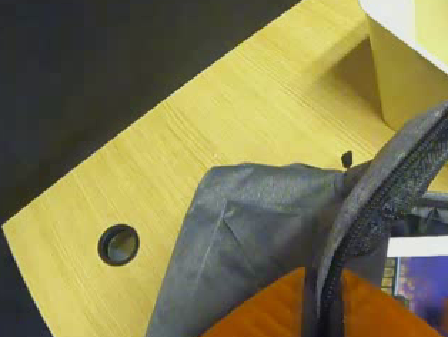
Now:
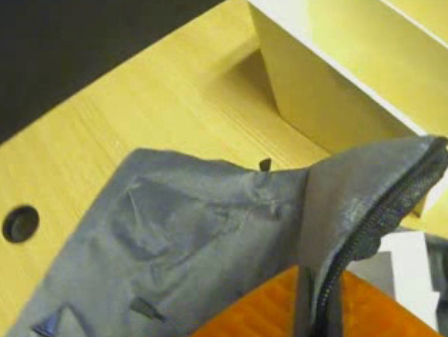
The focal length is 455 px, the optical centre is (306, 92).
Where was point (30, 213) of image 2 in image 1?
[127, 232]
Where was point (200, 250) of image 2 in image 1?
hidden
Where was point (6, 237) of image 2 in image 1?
[104, 260]
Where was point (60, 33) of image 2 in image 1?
[147, 44]
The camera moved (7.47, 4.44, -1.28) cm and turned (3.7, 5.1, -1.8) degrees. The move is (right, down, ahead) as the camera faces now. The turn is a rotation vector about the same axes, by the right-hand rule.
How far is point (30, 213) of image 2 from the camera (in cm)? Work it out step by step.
Match in image 1: (127, 232)
Lens distortion: too large to triangulate
Depth by eye ≈ 45.3 cm
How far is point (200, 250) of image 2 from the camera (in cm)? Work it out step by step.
Match in image 1: hidden, so can't triangulate
Depth by eye ≈ 37.5 cm
